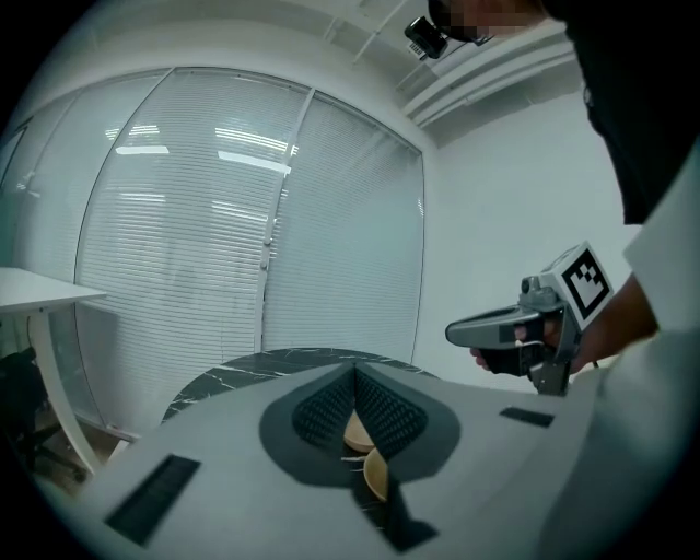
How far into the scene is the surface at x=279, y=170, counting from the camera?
Its depth is about 72.4 cm.
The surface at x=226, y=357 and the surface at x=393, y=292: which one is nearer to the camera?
The surface at x=226, y=357 is nearer.
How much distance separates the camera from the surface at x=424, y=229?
Depth: 124.1 cm.
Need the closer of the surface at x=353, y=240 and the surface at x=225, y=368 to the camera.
It's the surface at x=225, y=368.
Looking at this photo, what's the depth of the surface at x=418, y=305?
That's 120.1 cm.
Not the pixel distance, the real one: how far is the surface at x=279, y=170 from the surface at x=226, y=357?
Somewhere around 95.4 cm.
